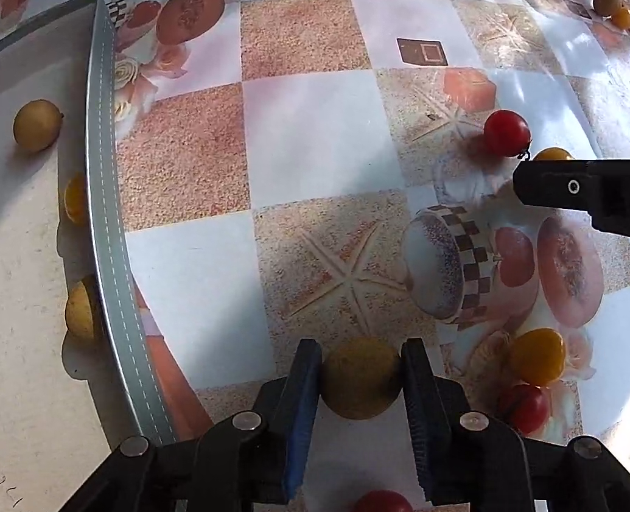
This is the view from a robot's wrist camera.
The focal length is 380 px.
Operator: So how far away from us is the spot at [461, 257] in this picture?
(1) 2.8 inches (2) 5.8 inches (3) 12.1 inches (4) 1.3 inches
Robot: 2
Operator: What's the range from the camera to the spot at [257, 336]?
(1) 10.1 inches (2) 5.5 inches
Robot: 2
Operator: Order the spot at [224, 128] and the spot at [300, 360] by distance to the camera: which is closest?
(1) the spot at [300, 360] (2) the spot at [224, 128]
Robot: 1
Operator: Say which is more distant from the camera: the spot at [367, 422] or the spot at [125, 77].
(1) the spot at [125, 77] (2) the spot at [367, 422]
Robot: 1
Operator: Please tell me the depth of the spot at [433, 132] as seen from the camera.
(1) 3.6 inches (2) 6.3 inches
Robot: 2
